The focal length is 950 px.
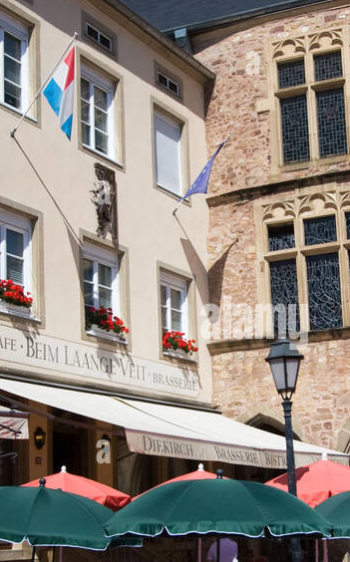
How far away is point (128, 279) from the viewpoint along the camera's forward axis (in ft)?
58.3

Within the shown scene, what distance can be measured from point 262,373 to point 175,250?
123 inches

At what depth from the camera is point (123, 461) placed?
54.6 ft

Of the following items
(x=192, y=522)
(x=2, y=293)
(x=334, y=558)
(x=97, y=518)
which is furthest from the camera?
(x=334, y=558)

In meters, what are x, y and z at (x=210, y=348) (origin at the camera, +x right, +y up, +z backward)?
(0.77, -1.45, -20.32)

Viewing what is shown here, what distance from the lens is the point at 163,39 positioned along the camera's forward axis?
20189 mm

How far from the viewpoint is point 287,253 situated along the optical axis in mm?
20357

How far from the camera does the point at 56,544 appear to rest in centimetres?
822

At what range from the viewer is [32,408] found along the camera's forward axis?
13929 mm

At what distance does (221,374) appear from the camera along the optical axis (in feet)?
66.3

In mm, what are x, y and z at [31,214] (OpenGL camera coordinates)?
(-2278, 1037, -15575)

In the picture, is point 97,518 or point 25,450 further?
point 25,450

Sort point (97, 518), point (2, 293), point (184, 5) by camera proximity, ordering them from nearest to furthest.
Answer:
point (97, 518)
point (2, 293)
point (184, 5)

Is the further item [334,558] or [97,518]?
[334,558]

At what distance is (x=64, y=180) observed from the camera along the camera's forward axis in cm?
1655

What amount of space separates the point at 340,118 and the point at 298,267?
3.34 metres

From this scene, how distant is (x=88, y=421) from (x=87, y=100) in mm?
6250

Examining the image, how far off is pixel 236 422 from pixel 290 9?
30.7 feet

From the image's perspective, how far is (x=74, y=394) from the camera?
14.7 meters

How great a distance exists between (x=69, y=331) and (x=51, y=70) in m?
4.57

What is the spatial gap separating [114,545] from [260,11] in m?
14.0

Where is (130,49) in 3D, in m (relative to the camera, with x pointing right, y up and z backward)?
(-0.86, 4.56, -19.43)

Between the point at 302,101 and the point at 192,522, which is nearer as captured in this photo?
the point at 192,522
